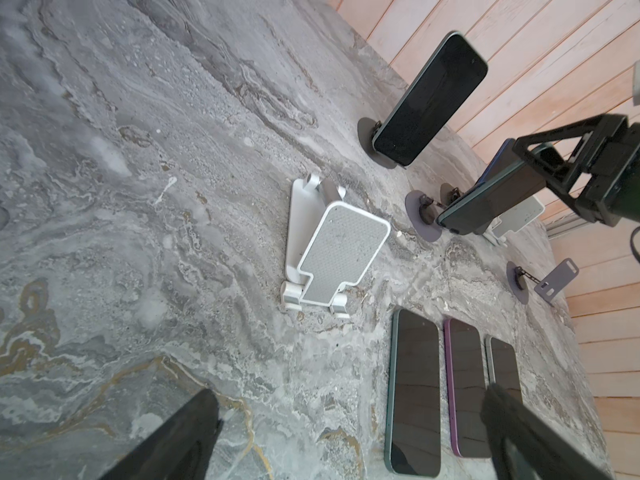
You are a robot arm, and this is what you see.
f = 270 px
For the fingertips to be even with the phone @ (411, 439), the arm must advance 0.096 metres.
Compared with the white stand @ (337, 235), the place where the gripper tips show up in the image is lower.
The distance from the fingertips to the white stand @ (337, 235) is 0.139 metres.
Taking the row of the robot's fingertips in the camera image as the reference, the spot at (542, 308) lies above it.
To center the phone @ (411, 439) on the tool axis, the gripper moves 0.063 metres to the right and 0.188 metres down.
